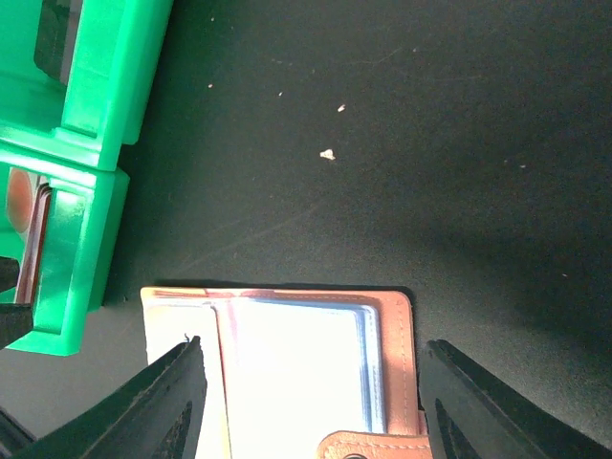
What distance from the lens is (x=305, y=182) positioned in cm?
15.2

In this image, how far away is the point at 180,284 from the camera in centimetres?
20.4

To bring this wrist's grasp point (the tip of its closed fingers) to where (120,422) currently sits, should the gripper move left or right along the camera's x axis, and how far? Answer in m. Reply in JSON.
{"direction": "left", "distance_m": 0.031}

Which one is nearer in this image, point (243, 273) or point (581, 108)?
point (581, 108)

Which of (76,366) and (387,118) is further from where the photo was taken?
(76,366)

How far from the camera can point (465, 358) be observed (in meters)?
0.078

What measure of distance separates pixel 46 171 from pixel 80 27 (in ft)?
0.230

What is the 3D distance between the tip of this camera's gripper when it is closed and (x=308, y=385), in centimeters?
5.6

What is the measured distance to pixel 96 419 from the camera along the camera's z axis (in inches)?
2.24

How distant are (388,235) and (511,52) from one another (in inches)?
2.61

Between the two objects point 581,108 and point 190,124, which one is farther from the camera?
point 190,124

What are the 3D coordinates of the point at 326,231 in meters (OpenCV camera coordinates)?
(0.010, 0.000, 0.147)

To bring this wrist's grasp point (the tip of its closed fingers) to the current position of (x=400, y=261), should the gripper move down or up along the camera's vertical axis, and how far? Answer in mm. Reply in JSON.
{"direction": "up", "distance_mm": 23}

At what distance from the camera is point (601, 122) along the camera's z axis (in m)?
0.096

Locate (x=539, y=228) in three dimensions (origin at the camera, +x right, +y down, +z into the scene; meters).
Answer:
(0.067, -0.001, 0.105)

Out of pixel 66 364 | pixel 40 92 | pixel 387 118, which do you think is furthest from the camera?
pixel 66 364

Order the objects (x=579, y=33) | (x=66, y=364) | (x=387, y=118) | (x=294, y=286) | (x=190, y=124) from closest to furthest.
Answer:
(x=579, y=33), (x=387, y=118), (x=294, y=286), (x=190, y=124), (x=66, y=364)

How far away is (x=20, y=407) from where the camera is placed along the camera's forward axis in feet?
1.193

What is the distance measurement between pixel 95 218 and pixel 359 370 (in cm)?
15.5

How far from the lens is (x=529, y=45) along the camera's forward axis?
10.5cm

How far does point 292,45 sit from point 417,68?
0.187ft

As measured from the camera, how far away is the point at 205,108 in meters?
0.187

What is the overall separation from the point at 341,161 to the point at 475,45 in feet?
0.186

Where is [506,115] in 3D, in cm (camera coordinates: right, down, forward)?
(6.0, -3.4, 10.9)

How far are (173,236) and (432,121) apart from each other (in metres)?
0.147

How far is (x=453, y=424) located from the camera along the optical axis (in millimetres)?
77

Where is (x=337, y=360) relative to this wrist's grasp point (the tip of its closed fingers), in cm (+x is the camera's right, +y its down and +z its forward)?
(1.0, 1.4, 4.0)
